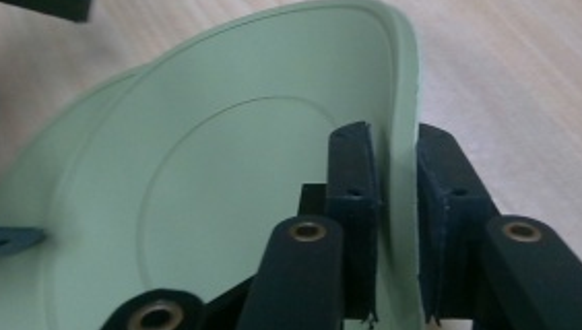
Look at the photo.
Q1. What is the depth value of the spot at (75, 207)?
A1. approximately 6.9 inches

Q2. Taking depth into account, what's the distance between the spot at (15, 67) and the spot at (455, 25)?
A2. approximately 8.1 inches

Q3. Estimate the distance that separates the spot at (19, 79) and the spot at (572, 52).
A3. approximately 9.6 inches

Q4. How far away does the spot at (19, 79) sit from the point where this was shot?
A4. approximately 8.9 inches

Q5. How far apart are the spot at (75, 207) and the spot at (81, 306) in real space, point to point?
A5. approximately 1.5 inches

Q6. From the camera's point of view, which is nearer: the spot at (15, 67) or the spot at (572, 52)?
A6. the spot at (572, 52)

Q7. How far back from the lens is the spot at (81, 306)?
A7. approximately 6.1 inches

